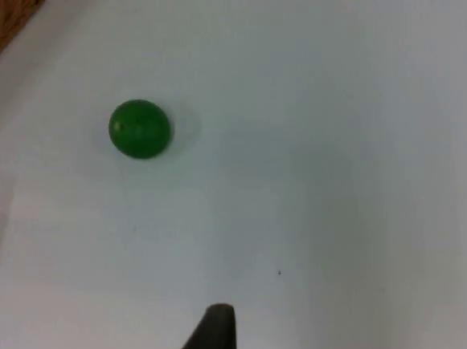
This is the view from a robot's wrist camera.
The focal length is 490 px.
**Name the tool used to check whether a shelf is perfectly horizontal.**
a spirit level

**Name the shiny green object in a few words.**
a small green ball

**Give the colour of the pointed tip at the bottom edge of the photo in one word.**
black

**Tell me if the green ball seen at (x=141, y=128) would slide into a 0.084 m opening without touching the sides. True or false?**
True.

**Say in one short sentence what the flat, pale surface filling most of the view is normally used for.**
It is normally used for putting things on.

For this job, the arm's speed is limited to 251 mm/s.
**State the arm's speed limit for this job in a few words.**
251 mm/s

